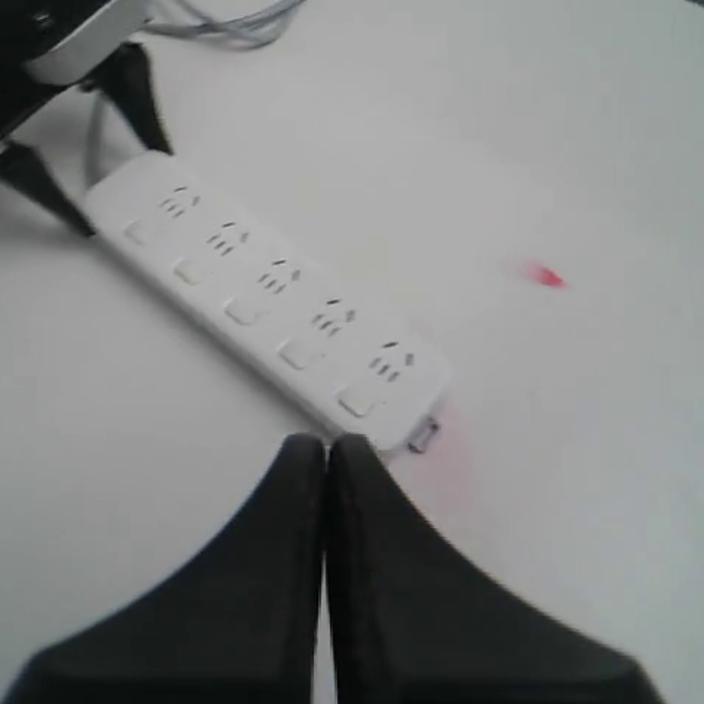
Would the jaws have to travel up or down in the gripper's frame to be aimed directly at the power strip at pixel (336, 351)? Down.
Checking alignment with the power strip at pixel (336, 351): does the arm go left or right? Right.
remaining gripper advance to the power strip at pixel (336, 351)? 26.7 centimeters.
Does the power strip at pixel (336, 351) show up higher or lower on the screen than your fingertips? Higher.
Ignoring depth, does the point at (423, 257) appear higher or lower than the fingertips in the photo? Higher.
